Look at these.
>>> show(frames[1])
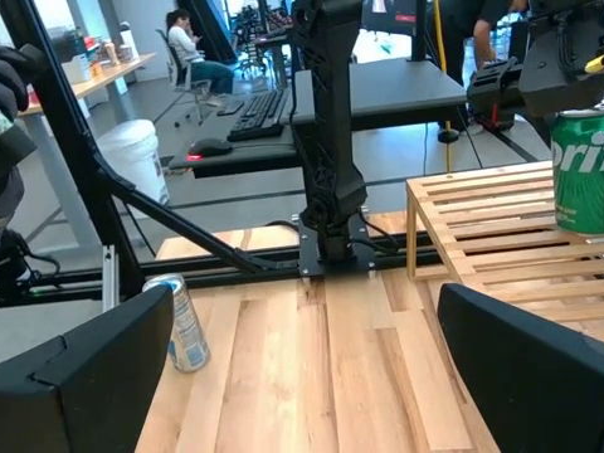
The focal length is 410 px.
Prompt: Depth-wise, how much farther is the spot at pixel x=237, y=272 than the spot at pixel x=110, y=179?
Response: 106 mm

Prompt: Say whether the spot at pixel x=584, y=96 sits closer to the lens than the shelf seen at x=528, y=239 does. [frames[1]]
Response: yes

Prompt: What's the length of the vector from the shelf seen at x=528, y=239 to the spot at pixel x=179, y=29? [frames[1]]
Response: 4230 mm

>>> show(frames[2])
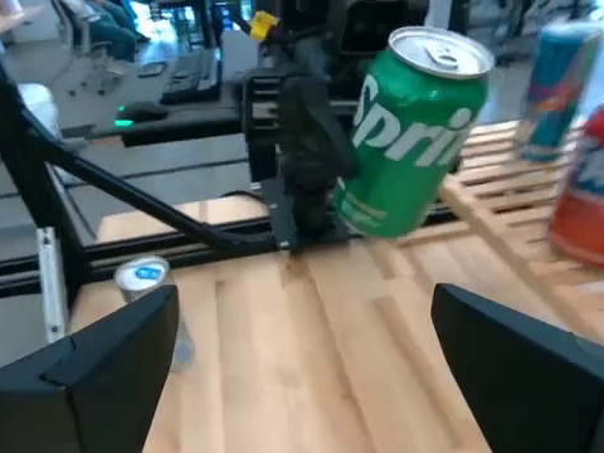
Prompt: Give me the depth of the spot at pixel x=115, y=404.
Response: 70 mm

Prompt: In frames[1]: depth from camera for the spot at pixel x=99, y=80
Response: 2318 mm

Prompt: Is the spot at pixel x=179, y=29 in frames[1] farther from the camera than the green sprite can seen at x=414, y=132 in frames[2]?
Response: yes

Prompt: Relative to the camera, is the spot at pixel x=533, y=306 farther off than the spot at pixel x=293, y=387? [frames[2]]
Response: yes

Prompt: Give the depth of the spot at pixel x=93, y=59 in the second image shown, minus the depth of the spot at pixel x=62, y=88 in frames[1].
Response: 3444 mm

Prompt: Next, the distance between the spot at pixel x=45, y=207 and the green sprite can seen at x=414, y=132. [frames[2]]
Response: 478 mm

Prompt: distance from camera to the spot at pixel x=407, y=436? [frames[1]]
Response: 436 mm

